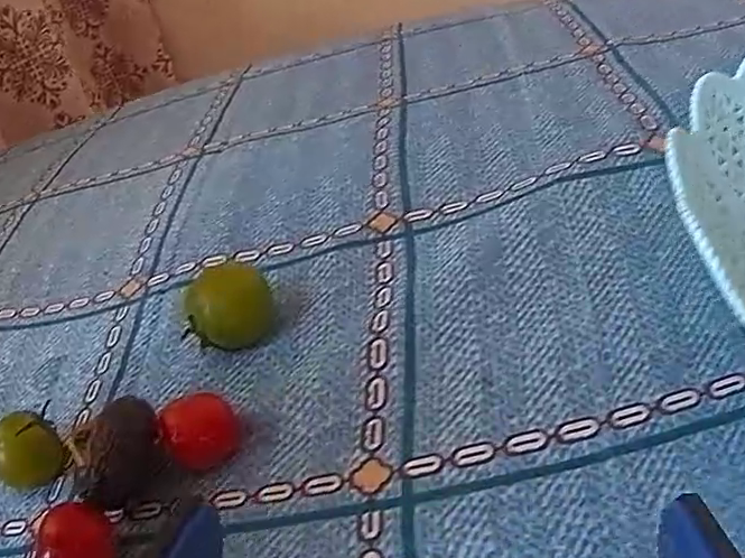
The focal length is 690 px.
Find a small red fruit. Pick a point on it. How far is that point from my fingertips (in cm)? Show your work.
Where the fingertips would meet: at (440, 517), depth ≈ 12.9 cm
Small red fruit: at (202, 434), depth ≈ 21.1 cm
Ahead = object depth − fingertip depth = 21.1 − 12.9 = 8.2 cm
Right of the fingertips ≈ -7.6 cm
Down from the fingertips ≈ -0.2 cm
Distance = √(ahead² + right² + down²) = √(8.2² + (-7.6)² + (-0.2)²) = 11.2 cm
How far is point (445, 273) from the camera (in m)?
0.257
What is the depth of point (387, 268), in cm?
27.7
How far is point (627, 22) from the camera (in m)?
0.396
